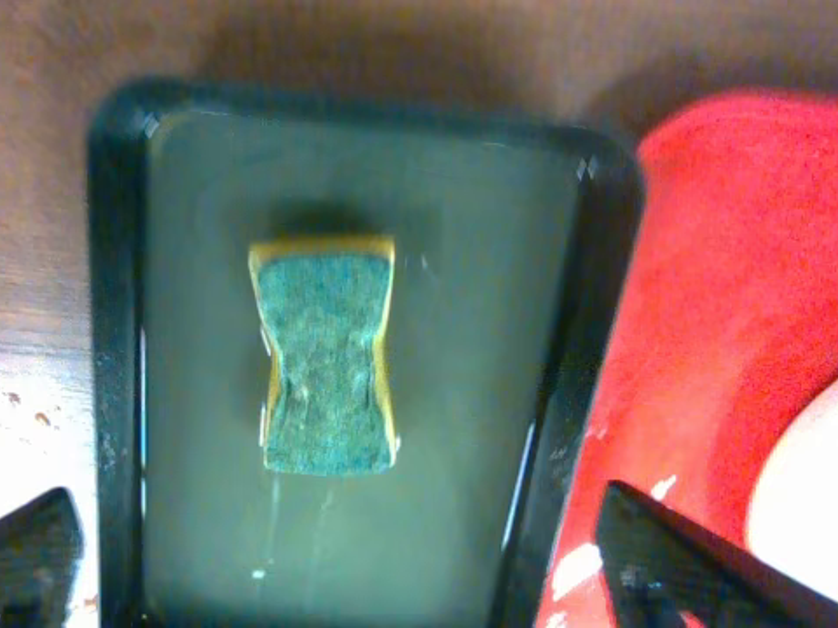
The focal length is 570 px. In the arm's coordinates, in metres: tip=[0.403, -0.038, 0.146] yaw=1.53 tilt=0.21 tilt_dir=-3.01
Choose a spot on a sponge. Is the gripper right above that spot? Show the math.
Sponge: pixel (323, 278)
Where the gripper would land: (352, 324)
Gap right in the image ~ -0.011 m
Gap up in the image ~ 0.018 m
Image right, in the arm's axes = (cos(yaw), sin(yaw)) = (cos(1.53), sin(1.53)) = (0.041, 0.999)
Image up, in the arm's axes = (-sin(yaw), cos(yaw)) = (-0.999, 0.041)
Move = gap right * image right + gap up * image up = -0.011 * (0.041, 0.999) + 0.018 * (-0.999, 0.041) = (-0.018, -0.010) m
Goal = tip + move = (0.403, -0.038) + (-0.018, -0.010) = (0.385, -0.048) m
Length of the move = sqrt((-0.018)**2 + (-0.010)**2) = 0.021 m
Lined up (within 0.02 m)? 0.021 >= 0.02, so no
